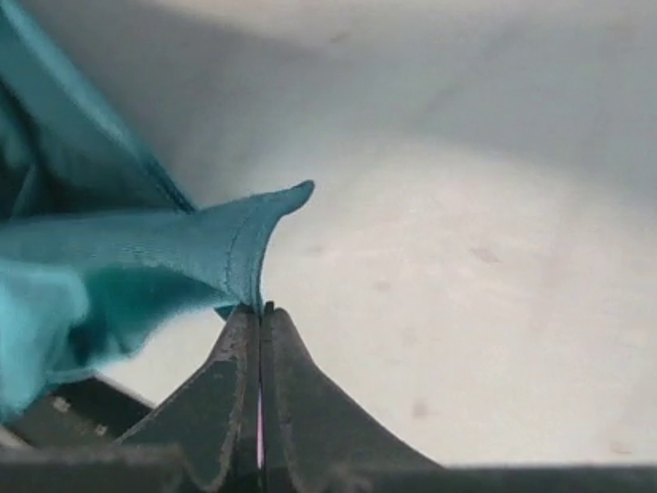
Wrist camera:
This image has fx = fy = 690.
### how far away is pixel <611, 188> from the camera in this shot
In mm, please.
176 mm

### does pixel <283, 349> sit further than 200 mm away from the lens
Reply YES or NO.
NO

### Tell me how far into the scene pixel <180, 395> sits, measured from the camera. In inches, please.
4 in

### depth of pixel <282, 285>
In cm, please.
24 cm

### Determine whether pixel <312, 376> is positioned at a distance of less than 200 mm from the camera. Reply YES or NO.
YES

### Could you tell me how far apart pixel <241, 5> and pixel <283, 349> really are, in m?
0.14 m

